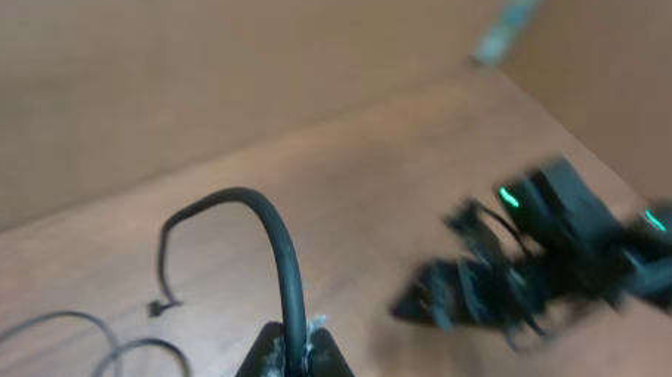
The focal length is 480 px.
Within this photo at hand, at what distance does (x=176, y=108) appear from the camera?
0.554m

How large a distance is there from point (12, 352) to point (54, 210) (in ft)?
0.543

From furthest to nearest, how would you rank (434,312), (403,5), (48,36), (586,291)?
(403,5), (434,312), (586,291), (48,36)

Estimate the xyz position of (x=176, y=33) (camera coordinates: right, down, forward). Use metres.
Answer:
(-0.158, -0.154, 0.462)

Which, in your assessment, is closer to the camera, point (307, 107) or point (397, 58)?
point (307, 107)

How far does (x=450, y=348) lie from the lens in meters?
0.637

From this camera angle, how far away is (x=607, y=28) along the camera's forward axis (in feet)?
2.726

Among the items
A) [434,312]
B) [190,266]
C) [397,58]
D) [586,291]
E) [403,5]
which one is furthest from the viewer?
[397,58]

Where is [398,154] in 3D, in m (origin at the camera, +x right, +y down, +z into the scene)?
(0.105, -0.058, 0.823)

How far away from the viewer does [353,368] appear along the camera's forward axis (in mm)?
586

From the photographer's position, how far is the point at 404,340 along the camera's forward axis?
0.627 meters

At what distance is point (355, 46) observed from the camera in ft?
2.242

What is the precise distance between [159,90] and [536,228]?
0.405m

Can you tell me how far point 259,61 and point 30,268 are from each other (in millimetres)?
370

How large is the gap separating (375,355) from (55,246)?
1.375 feet

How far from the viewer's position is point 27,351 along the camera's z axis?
49.8 centimetres

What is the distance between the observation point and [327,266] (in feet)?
2.164

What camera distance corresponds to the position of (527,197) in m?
0.445

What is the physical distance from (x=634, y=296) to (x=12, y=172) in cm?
57.6

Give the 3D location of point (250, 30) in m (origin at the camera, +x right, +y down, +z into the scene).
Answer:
(-0.095, -0.176, 0.524)

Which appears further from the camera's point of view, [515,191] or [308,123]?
[308,123]

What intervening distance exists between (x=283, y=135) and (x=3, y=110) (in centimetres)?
42.3

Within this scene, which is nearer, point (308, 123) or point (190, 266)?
point (190, 266)
